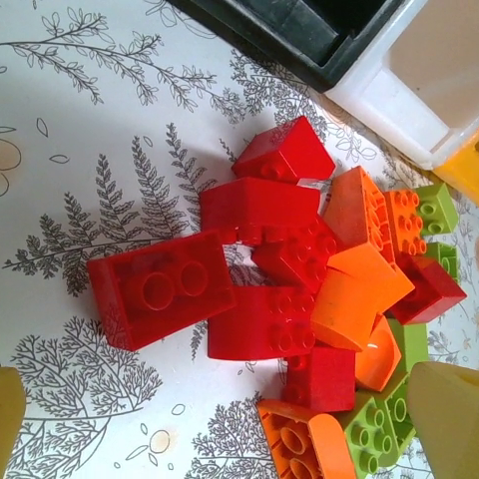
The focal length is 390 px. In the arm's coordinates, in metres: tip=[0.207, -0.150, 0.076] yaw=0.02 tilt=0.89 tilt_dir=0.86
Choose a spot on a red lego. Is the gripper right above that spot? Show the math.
Red lego: pixel (155, 289)
Going straight down, the gripper lands at: (104, 356)
Gap right in the picture ~ 0.008 m
Gap up in the picture ~ 0.024 m
Picture right, in the arm's axes = (cos(yaw), sin(yaw)) = (cos(0.02), sin(0.02)) = (1.000, 0.020)
Picture up, in the arm's axes = (-sin(yaw), cos(yaw)) = (-0.020, 1.000)
Move = gap right * picture right + gap up * picture up = 0.008 * (1.000, 0.020) + 0.024 * (-0.020, 1.000) = (0.008, 0.024) m
Goal = tip + move = (0.207, -0.150) + (0.008, 0.024) = (0.215, -0.126) m
Length of the move = sqrt(0.008**2 + 0.024**2) = 0.025 m
Lined up (within 0.02 m)? 0.025 >= 0.02, so no
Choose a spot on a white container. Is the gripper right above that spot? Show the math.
White container: pixel (436, 72)
Going straight down, the gripper lands at: (104, 356)
Gap right in the picture ~ 0.219 m
Gap up in the picture ~ 0.177 m
Picture right, in the arm's axes = (cos(yaw), sin(yaw)) = (cos(0.02), sin(0.02)) = (1.000, 0.020)
Picture up, in the arm's axes = (-sin(yaw), cos(yaw)) = (-0.020, 1.000)
Move = gap right * picture right + gap up * picture up = 0.219 * (1.000, 0.020) + 0.177 * (-0.020, 1.000) = (0.215, 0.181) m
Goal = tip + move = (0.207, -0.150) + (0.215, 0.181) = (0.422, 0.031) m
Length of the move = sqrt(0.215**2 + 0.181**2) = 0.281 m
Lined up (within 0.02 m)? 0.281 >= 0.02, so no
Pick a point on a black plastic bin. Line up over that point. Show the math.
Black plastic bin: pixel (316, 37)
Going straight down, the gripper lands at: (104, 356)
Gap right in the picture ~ 0.080 m
Gap up in the picture ~ 0.141 m
Picture right, in the arm's axes = (cos(yaw), sin(yaw)) = (cos(0.02), sin(0.02)) = (1.000, 0.020)
Picture up, in the arm's axes = (-sin(yaw), cos(yaw)) = (-0.020, 1.000)
Move = gap right * picture right + gap up * picture up = 0.080 * (1.000, 0.020) + 0.141 * (-0.020, 1.000) = (0.077, 0.143) m
Goal = tip + move = (0.207, -0.150) + (0.077, 0.143) = (0.284, -0.007) m
Length of the move = sqrt(0.077**2 + 0.143**2) = 0.162 m
Lined up before the move (within 0.02 m)? 0.162 >= 0.02, so no
